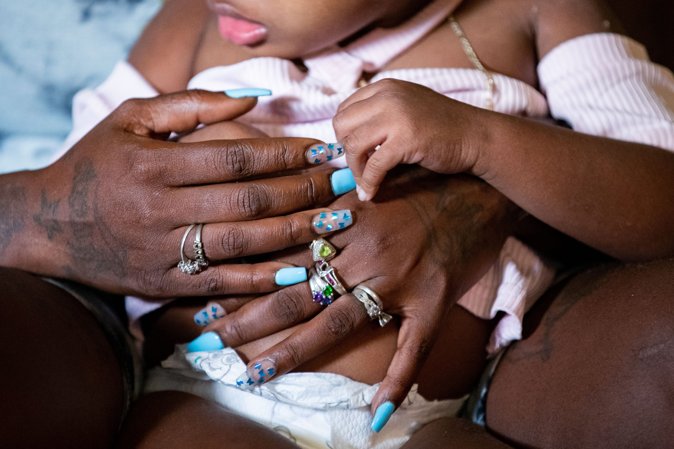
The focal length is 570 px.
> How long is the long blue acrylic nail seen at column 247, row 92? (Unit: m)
0.026 metres
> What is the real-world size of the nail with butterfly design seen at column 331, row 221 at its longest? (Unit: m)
0.021 metres
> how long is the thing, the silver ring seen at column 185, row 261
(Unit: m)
0.025 metres
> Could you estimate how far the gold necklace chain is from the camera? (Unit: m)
0.359 metres
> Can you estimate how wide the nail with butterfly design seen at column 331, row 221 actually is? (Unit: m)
0.010 metres
